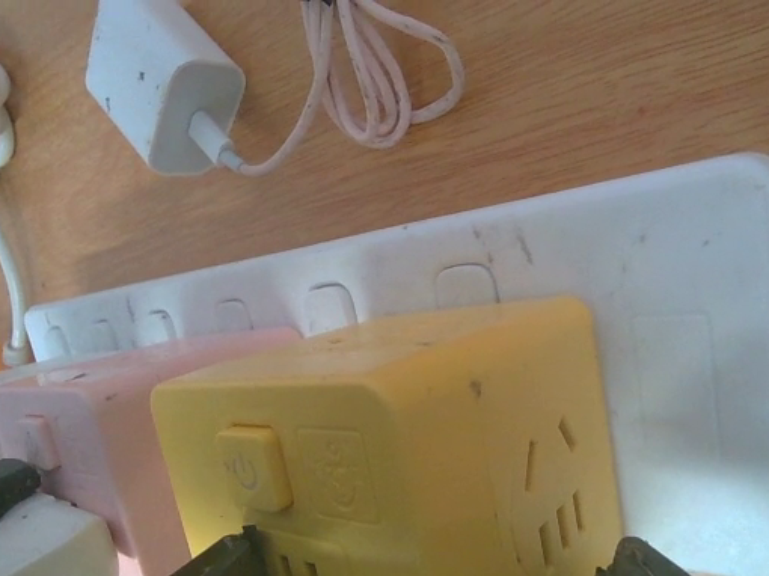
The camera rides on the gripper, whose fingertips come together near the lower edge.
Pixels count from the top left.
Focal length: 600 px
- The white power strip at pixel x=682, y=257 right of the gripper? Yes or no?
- yes
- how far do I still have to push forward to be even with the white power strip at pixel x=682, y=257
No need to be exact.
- About 3cm, forward only.
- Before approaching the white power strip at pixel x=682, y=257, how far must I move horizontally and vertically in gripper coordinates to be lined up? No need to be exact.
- Move the gripper 4cm right and 4cm up.
